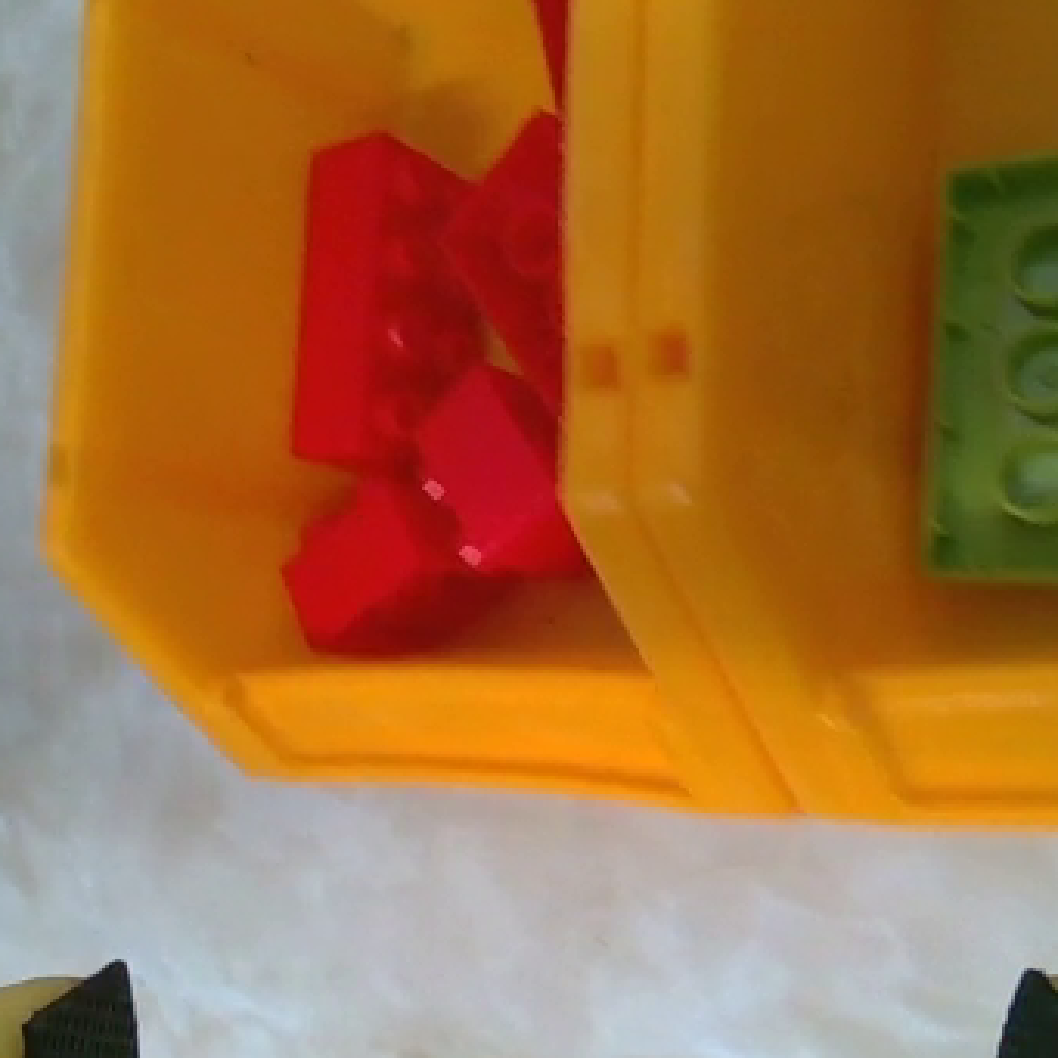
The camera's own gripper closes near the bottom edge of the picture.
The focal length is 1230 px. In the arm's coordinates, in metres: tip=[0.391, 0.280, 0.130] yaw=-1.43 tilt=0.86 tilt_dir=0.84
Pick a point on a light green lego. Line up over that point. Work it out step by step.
Light green lego: pixel (1056, 246)
Going straight down, the gripper lands at: (1017, 909)
Offset right in the picture ≈ 0.017 m
Offset up in the picture ≈ 0.098 m
Picture right, in the arm's axes = (cos(yaw), sin(yaw)) = (cos(-1.43), sin(-1.43)) = (0.140, -0.990)
Picture up, in the arm's axes = (-sin(yaw), cos(yaw)) = (0.990, 0.140)
Move = offset right × picture right + offset up × picture up = 0.017 × (0.140, -0.990) + 0.098 × (0.990, 0.140) = (0.099, -0.003) m
New position = tip + move = (0.391, 0.280) + (0.099, -0.003) = (0.490, 0.277) m
Length of the move = √(0.099² + (-0.003)²) = 0.099 m
Already lined up (within 0.02 m)? 0.099 ≥ 0.02, so no
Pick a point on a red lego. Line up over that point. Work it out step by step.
Red lego: pixel (386, 339)
Going straight down, the gripper lands at: (1017, 909)
Offset right in the picture ≈ -0.102 m
Offset up in the picture ≈ 0.103 m
Picture right, in the arm's axes = (cos(yaw), sin(yaw)) = (cos(-1.43), sin(-1.43)) = (0.140, -0.990)
Picture up, in the arm's axes = (-sin(yaw), cos(yaw)) = (0.990, 0.140)
Move = offset right × picture right + offset up × picture up = -0.102 × (0.140, -0.990) + 0.103 × (0.990, 0.140) = (0.088, 0.115) m
New position = tip + move = (0.391, 0.280) + (0.088, 0.115) = (0.479, 0.395) m
Length of the move = √(0.088² + 0.115²) = 0.145 m
Already lined up (within 0.02 m)? 0.145 ≥ 0.02, so no
